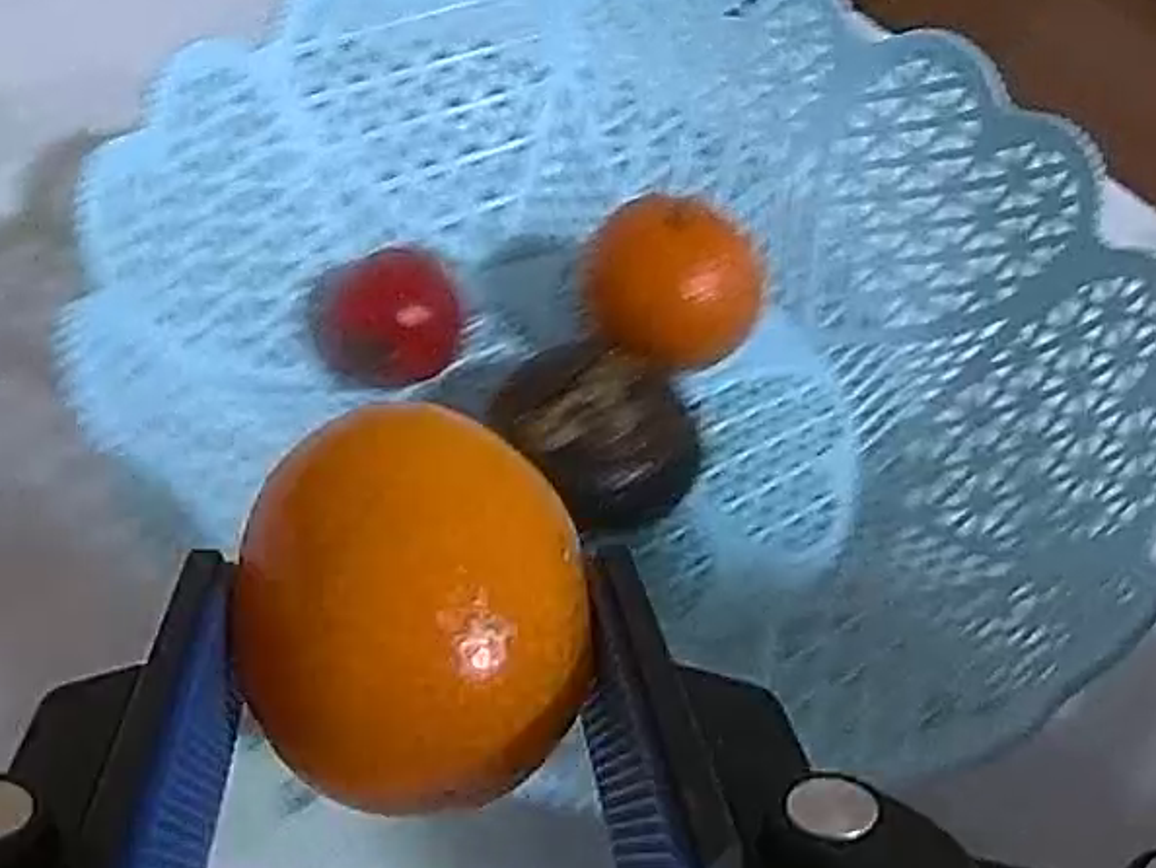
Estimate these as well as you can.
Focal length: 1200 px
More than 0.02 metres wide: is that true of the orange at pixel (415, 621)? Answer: Yes
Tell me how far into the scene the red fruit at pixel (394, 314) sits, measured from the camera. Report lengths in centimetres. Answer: Roughly 24 centimetres from the viewpoint.
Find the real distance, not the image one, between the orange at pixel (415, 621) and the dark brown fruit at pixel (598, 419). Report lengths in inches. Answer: I'd say 5 inches.
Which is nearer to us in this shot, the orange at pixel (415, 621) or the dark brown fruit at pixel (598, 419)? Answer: The orange, I think.
